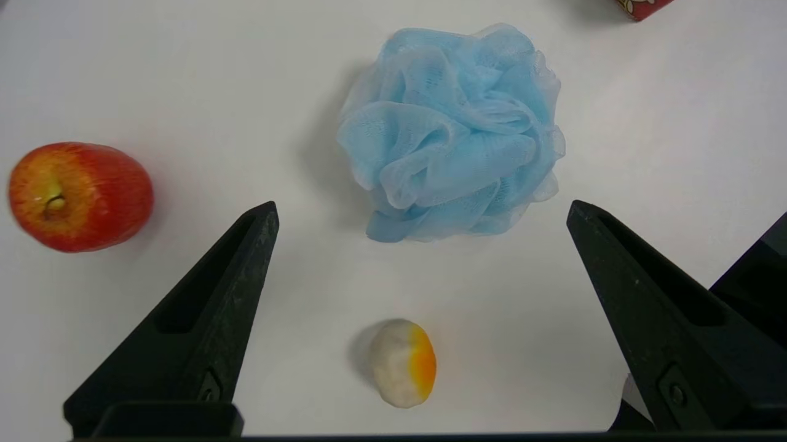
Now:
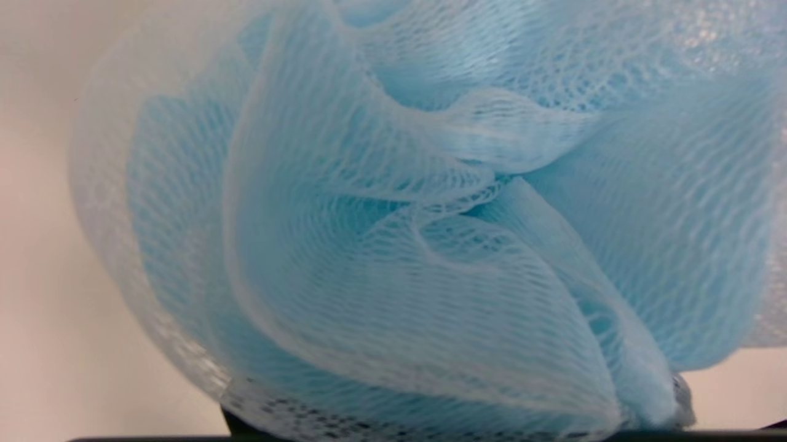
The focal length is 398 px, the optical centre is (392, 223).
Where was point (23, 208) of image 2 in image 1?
[230, 193]
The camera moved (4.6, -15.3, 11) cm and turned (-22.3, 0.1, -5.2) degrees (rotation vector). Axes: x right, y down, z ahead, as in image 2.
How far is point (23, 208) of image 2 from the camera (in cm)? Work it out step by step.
In image 1: (230, 193)
Lens distortion: small
Corrected for the turn = (230, 193) rotated by (22.3, -0.1, 5.2) degrees = (221, 6)
Shift in y = 6 - 208 = -202 px
Pixels from centre = 6 - 223 = -217 px
Depth = (focal length * move down - pixels from centre * move ahead) / shift = (398 * (-15.3) - (-217) * 11) / (-202) = (-6089.4 - (-2387)) / (-202) = -3702.4 / (-202) = 18.3 cm
